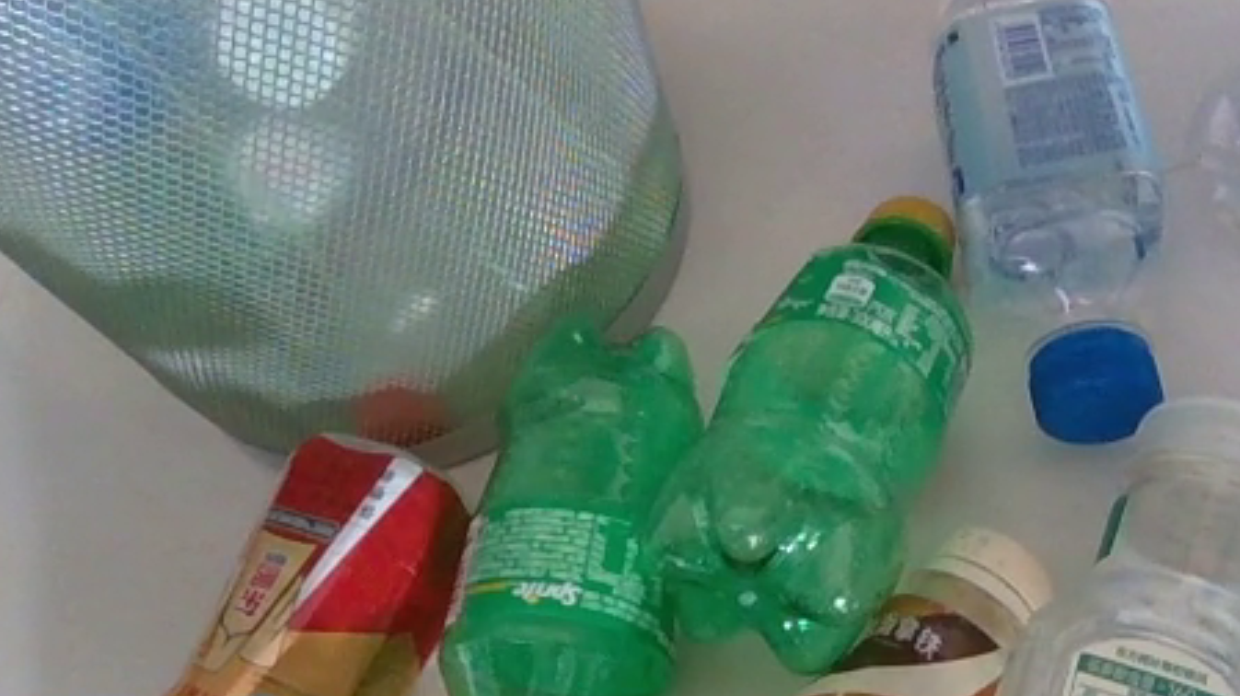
Q1. Suppose something hits the green bottle at column 556, row 647 on the side next to the blue cap at column 1092, row 371. Does the green bottle at column 556, row 647 move right or left in the image?
A1. left

Q2. If the aim is to nudge the blue cap at column 1092, row 371 so it ends up further from the green bottle at column 556, row 647, should the gripper contact the blue cap at column 1092, row 371 on its left or right side from the camera's perspective?
A2. left

